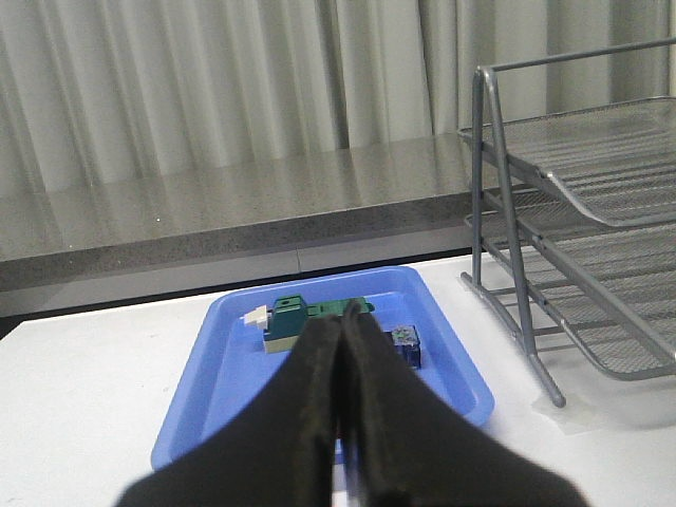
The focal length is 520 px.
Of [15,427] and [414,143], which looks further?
[414,143]

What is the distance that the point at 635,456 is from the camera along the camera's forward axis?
35.7 cm

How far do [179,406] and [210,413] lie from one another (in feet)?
0.11

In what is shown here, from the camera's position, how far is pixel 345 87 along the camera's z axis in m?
1.32

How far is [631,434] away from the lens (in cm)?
37.7

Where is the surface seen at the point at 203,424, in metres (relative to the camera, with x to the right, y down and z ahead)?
(-0.118, 0.169, 0.454)

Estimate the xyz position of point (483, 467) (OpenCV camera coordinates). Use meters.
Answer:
(0.018, 0.030, 0.065)

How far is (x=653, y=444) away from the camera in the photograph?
0.36 meters

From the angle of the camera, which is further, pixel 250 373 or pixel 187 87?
pixel 187 87

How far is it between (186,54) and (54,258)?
0.71m

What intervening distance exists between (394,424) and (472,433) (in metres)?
0.01

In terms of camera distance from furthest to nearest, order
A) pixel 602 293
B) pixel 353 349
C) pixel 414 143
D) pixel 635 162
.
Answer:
pixel 414 143 → pixel 635 162 → pixel 602 293 → pixel 353 349

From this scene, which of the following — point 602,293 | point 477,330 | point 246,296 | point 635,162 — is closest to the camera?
point 602,293

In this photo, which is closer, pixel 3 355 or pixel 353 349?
pixel 353 349

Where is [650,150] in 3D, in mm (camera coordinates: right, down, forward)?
(300, -76, 503)

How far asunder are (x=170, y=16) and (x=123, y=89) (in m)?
0.21

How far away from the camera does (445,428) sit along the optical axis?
0.07 meters

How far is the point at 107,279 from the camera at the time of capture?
0.76 meters

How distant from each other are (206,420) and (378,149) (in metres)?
0.90

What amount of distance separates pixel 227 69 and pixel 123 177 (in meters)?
0.38

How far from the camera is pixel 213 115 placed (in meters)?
1.31

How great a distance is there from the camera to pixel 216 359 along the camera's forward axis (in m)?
0.55

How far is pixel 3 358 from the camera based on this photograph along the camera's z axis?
0.66 meters
